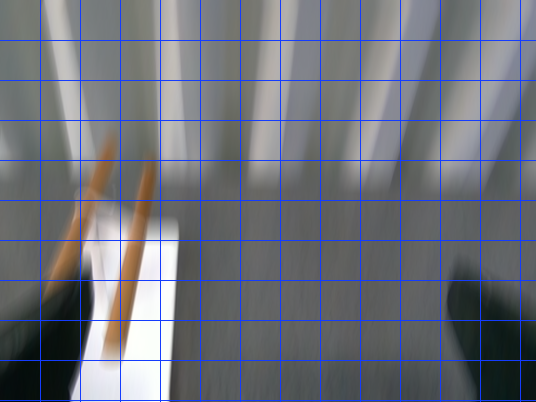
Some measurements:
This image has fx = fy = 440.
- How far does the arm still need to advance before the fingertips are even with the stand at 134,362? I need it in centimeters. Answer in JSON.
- {"answer_cm": 18.4}
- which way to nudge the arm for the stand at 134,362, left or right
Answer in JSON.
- {"answer": "left"}
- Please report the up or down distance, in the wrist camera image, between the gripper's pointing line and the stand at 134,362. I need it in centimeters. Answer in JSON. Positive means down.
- {"down_cm": 25.6}
